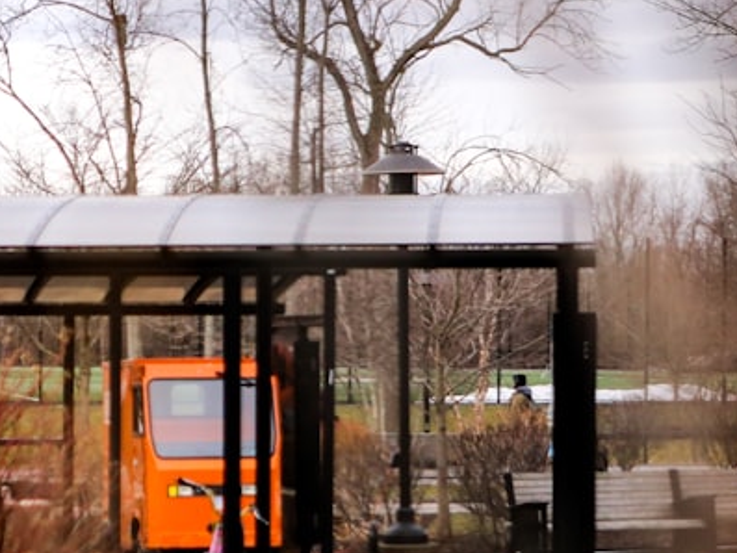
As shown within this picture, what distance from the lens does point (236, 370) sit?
10.7 metres

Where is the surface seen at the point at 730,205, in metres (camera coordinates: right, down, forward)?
(0.14, -0.03, 0.78)

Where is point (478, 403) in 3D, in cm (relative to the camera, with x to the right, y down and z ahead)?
(125, 147, 2161)

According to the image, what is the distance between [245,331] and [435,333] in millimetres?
3441

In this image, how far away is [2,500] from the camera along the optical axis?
26.6 ft

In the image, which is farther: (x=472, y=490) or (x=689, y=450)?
(x=472, y=490)

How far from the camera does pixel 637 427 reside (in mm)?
887

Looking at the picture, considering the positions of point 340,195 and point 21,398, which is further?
point 21,398

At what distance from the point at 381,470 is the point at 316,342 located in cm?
896

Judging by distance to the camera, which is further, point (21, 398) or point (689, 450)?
point (21, 398)

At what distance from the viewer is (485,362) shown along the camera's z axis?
20372 mm

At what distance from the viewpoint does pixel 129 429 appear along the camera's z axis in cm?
1838

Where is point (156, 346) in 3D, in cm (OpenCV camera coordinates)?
(-263, 86, 2306)

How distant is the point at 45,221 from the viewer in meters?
6.76

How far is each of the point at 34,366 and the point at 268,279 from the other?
2016mm

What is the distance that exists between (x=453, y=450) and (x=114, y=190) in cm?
1990

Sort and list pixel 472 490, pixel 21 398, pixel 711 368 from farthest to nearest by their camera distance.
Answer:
pixel 472 490 > pixel 21 398 > pixel 711 368

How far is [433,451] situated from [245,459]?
34.1 ft

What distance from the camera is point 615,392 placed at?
96cm

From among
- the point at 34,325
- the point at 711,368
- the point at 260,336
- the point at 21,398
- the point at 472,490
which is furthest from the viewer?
the point at 472,490

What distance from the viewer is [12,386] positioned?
9503 millimetres

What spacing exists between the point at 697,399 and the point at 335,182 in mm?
872

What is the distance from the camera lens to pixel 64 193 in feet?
9.66
